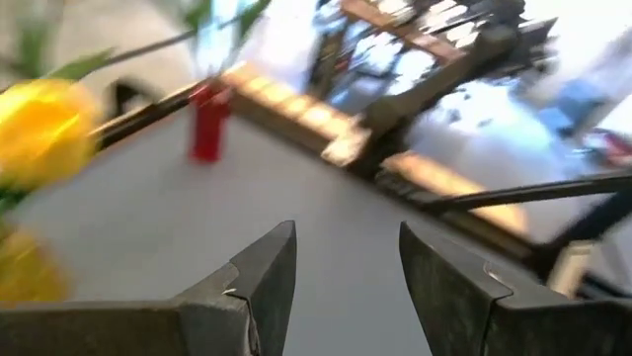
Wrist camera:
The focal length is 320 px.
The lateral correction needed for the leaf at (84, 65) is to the left.
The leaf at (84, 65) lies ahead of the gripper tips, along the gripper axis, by 13.7 centimeters.
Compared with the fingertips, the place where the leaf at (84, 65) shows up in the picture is higher.
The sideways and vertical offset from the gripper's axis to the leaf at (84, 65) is 17.4 centimeters to the left and 5.6 centimeters up.
